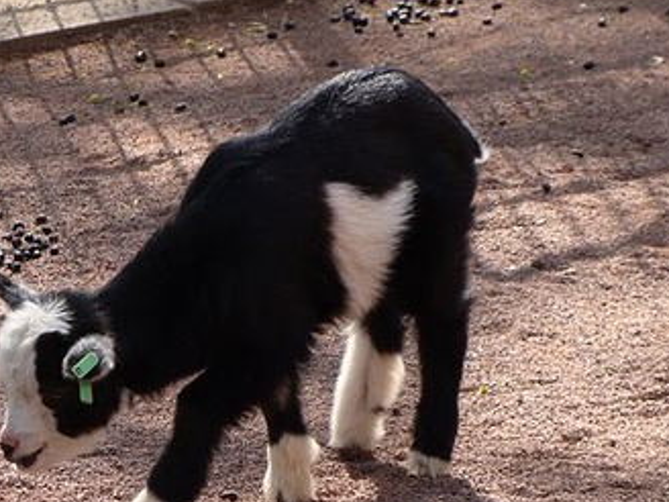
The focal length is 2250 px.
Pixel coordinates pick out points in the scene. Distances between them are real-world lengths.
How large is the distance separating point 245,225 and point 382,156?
0.52 m

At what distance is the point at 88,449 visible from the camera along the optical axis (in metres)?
6.36

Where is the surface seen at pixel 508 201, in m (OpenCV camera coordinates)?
(0.69, -0.20, 8.98)

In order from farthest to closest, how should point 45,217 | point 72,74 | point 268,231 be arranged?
point 72,74 > point 45,217 > point 268,231

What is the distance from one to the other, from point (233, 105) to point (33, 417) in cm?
398

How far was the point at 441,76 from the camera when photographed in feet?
33.6

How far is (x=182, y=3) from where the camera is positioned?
36.3 ft

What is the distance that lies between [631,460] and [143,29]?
4743 mm

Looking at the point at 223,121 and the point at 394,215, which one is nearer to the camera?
the point at 394,215

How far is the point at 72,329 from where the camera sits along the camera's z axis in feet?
20.0

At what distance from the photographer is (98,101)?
1002 centimetres

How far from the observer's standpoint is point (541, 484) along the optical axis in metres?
6.71

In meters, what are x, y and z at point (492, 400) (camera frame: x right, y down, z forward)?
(0.51, 0.49, 7.32)

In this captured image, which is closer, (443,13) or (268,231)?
(268,231)

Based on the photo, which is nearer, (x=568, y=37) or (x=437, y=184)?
(x=437, y=184)

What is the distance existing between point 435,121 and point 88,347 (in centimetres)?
138

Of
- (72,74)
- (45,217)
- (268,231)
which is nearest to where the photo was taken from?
(268,231)

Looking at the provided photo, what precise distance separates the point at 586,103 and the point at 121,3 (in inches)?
96.7

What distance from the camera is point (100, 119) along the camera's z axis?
9.80 meters

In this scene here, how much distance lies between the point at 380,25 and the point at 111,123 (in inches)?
70.1

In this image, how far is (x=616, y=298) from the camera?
8.05 metres

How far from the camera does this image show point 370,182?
254 inches

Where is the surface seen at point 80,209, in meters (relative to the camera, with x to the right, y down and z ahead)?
(-1.00, -0.17, 8.86)
